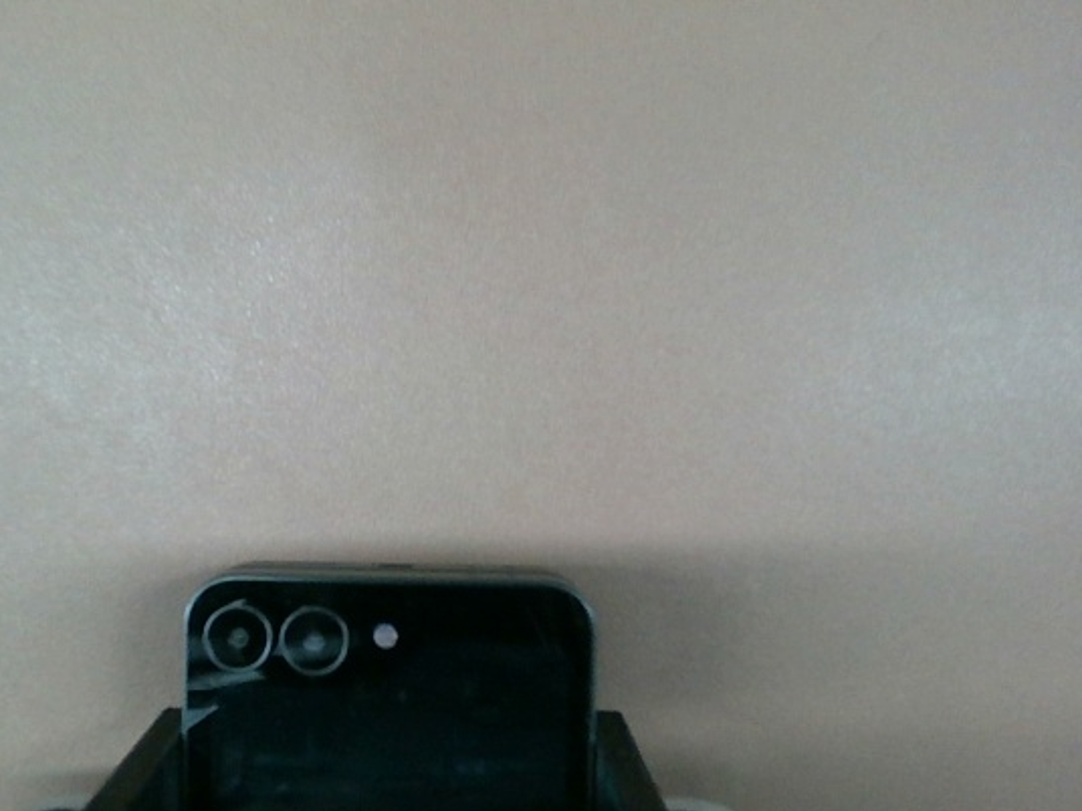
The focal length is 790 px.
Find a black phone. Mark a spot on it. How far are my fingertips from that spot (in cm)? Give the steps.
Where the fingertips would meet: pixel (393, 740), depth ≈ 16.4 cm
Black phone: pixel (388, 719), depth ≈ 13.1 cm
Forward = object depth − fingertip depth = 13.1 − 16.4 = -3.3 cm
Right of the fingertips ≈ 0.1 cm
Down from the fingertips ≈ -1.6 cm
Straight-line distance = √(forward² + right² + down²) = √((-3.3)² + 0.1² + (-1.6)²) = 3.7 cm
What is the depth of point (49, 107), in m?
0.15
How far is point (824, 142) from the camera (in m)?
0.17
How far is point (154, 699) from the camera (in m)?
0.15
